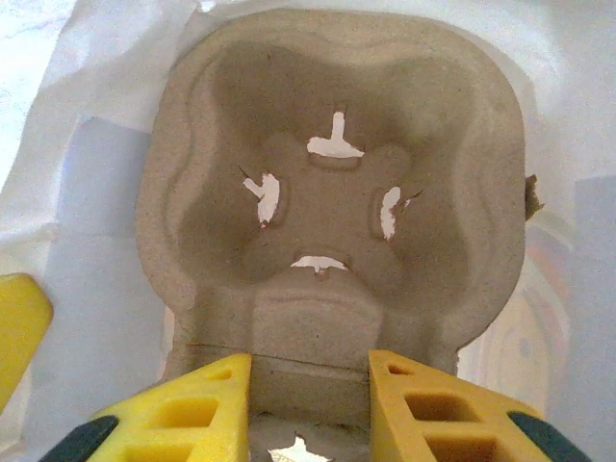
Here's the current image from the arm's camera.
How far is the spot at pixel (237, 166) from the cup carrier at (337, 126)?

approx 0.042 meters

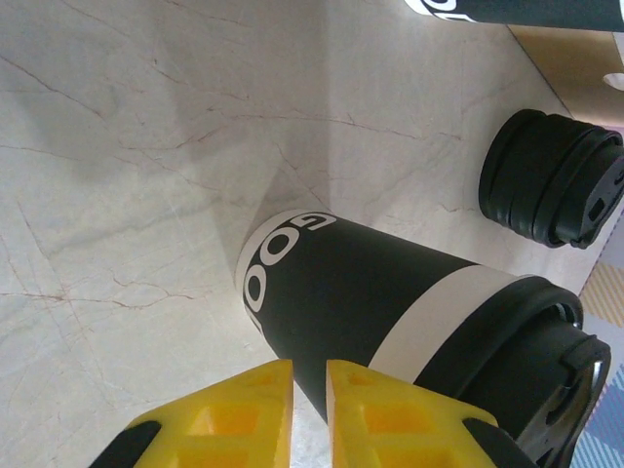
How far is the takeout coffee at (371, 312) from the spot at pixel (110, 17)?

approx 0.121 meters

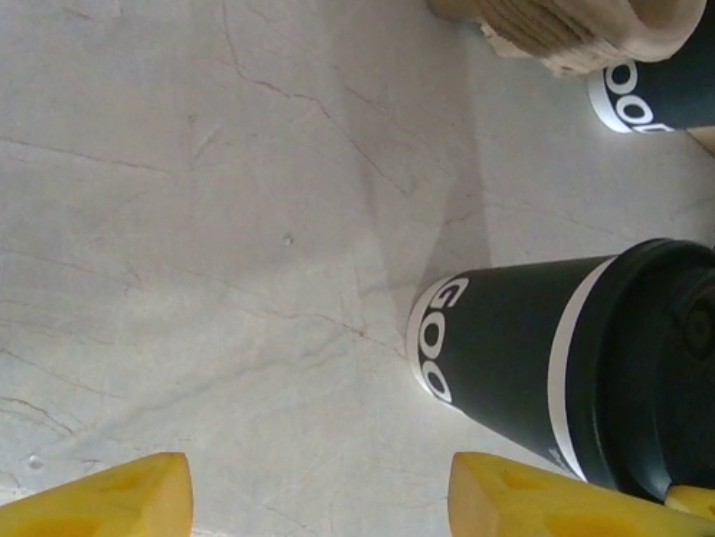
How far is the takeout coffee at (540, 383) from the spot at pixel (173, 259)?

approx 0.135 meters

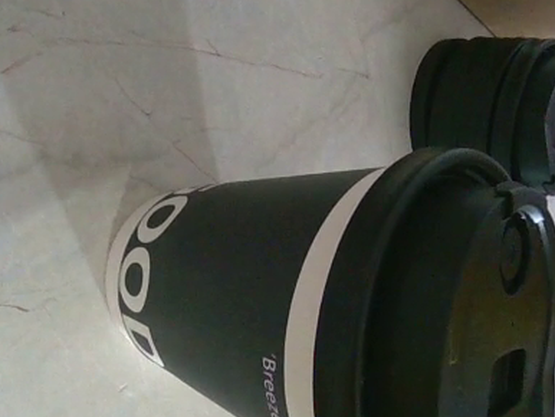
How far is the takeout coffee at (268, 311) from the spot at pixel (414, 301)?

approx 0.031 meters

